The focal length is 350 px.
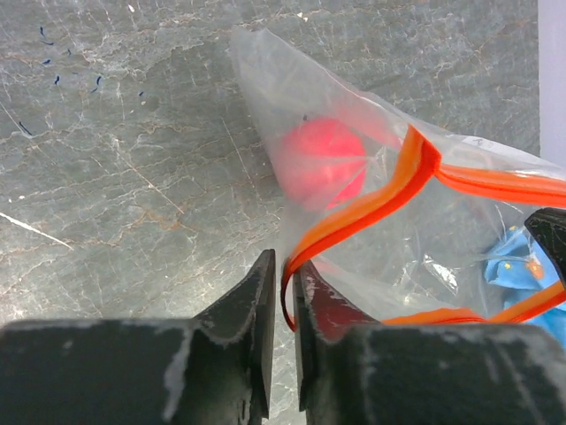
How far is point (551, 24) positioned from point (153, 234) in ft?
2.335

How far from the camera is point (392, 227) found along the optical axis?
43.0cm

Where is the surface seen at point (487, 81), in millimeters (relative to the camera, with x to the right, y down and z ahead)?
(297, -194, 510)

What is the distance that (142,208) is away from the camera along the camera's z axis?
0.288 meters

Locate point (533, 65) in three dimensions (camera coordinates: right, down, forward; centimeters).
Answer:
(40.9, -24.4, 56.8)

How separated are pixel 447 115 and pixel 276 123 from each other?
0.264 meters

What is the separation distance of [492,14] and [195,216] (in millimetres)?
524

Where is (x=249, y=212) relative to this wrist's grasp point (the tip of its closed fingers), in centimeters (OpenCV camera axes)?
(-3.5, -1.9, 18.6)

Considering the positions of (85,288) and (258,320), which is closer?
(258,320)

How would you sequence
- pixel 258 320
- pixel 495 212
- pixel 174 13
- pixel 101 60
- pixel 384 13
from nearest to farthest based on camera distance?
pixel 258 320
pixel 101 60
pixel 174 13
pixel 384 13
pixel 495 212

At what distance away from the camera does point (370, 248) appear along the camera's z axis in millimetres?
414

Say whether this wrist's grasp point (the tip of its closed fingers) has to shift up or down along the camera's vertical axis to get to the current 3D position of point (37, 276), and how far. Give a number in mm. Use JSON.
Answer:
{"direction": "down", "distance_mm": 29}

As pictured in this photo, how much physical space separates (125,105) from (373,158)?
0.875 feet

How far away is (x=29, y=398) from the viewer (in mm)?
29

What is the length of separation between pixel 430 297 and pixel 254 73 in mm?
368

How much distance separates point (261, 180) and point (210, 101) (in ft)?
0.282

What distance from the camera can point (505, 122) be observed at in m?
0.537

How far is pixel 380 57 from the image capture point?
406 millimetres

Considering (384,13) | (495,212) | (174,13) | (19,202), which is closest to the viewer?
(19,202)

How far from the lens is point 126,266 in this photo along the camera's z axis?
0.932 feet

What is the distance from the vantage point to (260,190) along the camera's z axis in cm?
34.0

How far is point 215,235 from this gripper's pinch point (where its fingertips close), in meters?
0.182

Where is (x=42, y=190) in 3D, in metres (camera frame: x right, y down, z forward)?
(-0.183, -0.016, 0.254)

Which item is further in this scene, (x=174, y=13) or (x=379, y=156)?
(x=379, y=156)

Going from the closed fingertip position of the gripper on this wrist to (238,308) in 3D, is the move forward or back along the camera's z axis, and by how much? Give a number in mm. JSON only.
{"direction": "back", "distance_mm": 64}

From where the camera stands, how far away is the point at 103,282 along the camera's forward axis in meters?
0.276
